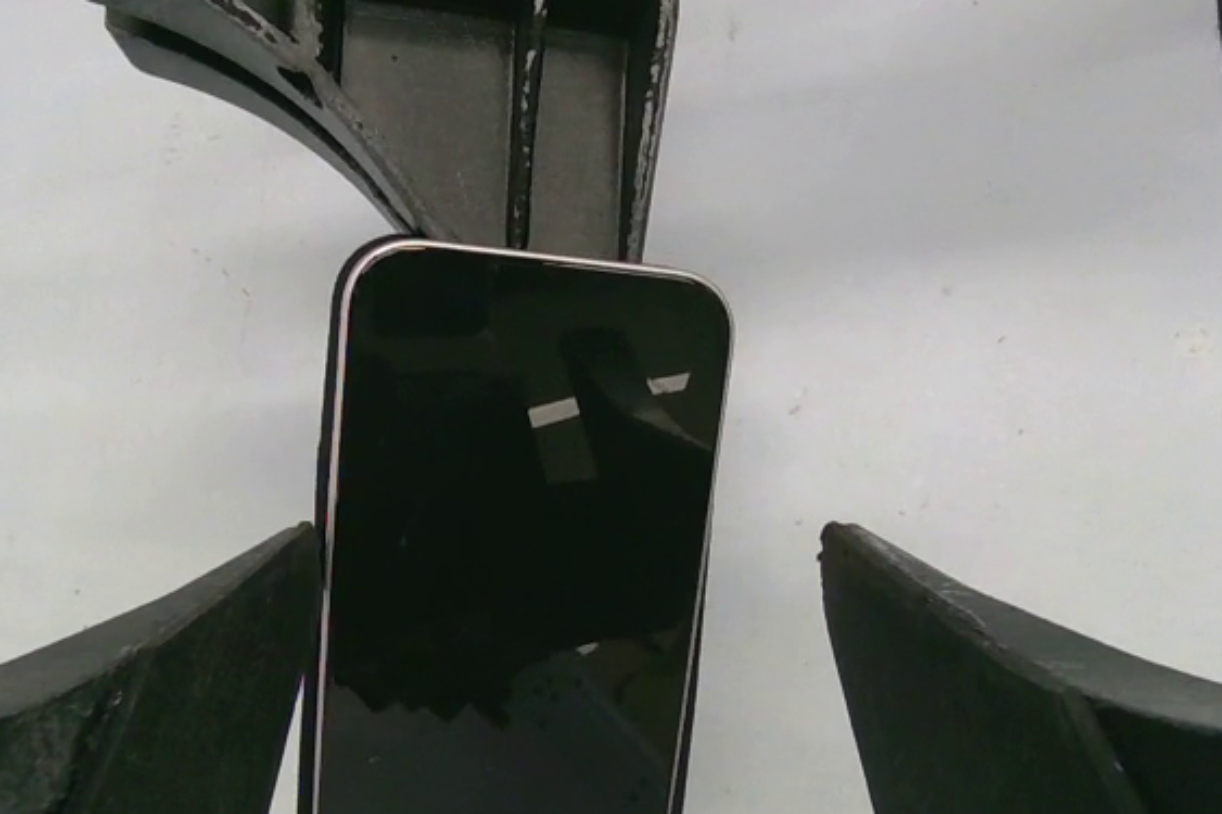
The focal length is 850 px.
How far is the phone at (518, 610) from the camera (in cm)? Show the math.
Real size ~ 7.0 cm
Opposite edges: (323, 591), (699, 628)
Size in the image = sqrt((699 - 323)**2 + (628 - 591)**2) = 378 px
Depth = focal length * real size / size in the image = 850 * 7.0 / 378 = 15.7 cm
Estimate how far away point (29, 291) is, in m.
0.456
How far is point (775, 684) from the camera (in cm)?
27.5
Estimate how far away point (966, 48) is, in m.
0.306
